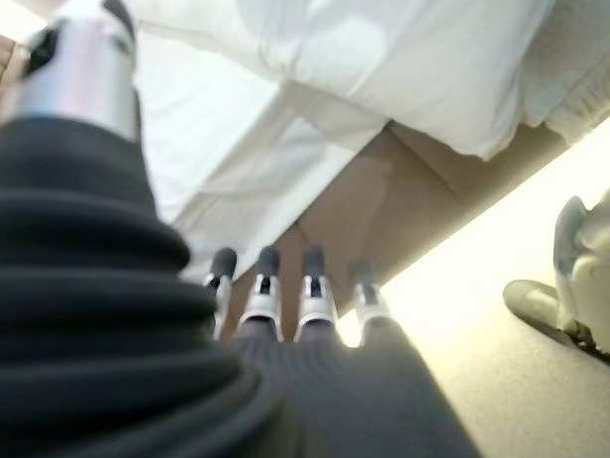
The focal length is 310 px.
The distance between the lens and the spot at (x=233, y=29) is 38.8 centimeters.
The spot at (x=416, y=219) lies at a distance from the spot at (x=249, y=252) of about 29.4 centimeters.
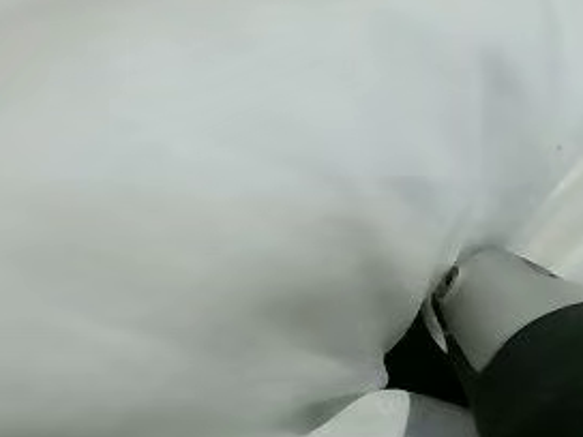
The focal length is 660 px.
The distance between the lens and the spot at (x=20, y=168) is 8.3 centimeters.
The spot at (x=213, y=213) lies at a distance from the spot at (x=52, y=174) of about 2.0 centimeters.
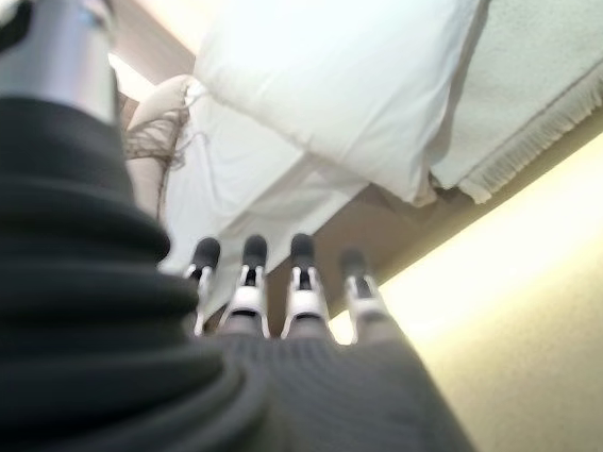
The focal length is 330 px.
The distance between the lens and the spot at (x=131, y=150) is 139.2 centimeters.
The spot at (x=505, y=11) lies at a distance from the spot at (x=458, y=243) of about 42.2 centimeters.
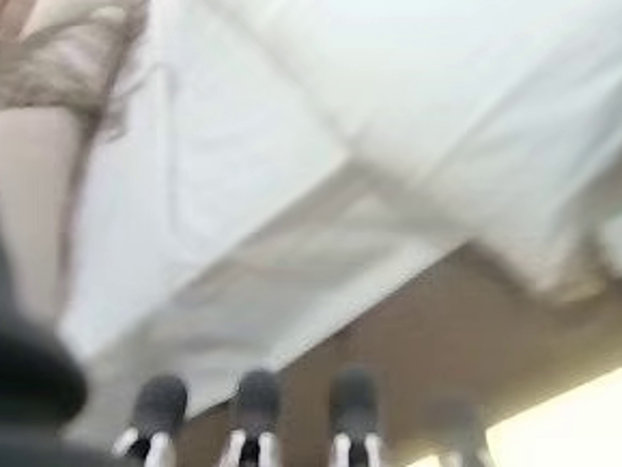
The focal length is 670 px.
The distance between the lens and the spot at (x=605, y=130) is 55.5 centimeters.
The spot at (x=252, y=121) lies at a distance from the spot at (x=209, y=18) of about 43.2 centimeters.
